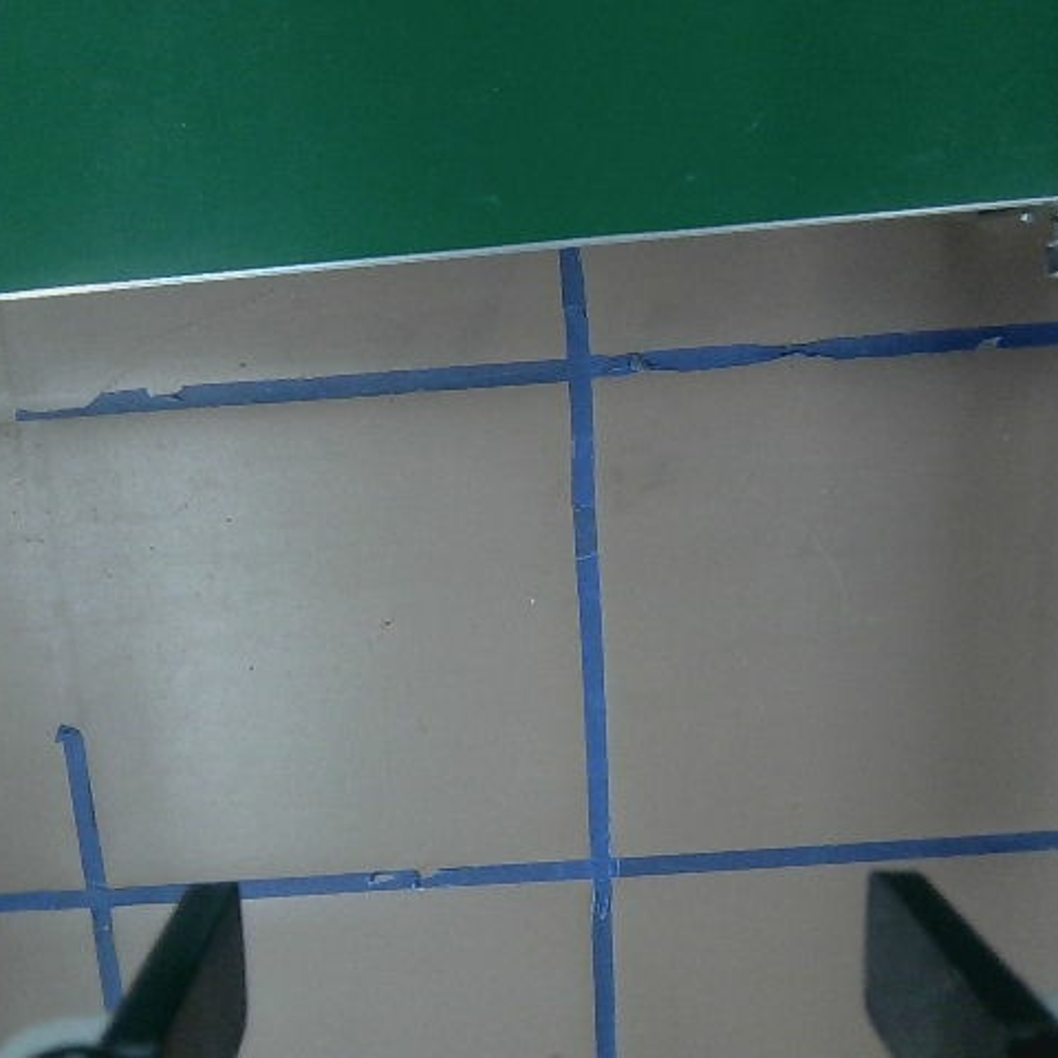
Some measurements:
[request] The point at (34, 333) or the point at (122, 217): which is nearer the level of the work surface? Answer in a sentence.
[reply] The point at (34, 333) is lower.
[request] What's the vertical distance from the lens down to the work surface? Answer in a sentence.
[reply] The camera is at 17.8 inches.
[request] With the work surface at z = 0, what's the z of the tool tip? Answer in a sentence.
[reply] The drop is 12.1 inches.
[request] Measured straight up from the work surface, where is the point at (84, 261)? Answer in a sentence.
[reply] Its height is 2.8 inches.
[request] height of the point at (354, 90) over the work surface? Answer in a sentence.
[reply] Its height is 2.8 inches.
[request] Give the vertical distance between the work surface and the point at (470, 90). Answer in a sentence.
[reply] It's 2.8 inches up.
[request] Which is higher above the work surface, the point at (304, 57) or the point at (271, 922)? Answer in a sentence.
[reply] The point at (304, 57) is higher.
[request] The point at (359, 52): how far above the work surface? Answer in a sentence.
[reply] It's 2.8 inches up.
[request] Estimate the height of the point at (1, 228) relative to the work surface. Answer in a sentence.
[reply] It's 2.8 inches up.
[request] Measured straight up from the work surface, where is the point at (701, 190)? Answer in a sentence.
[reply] Its height is 2.9 inches.
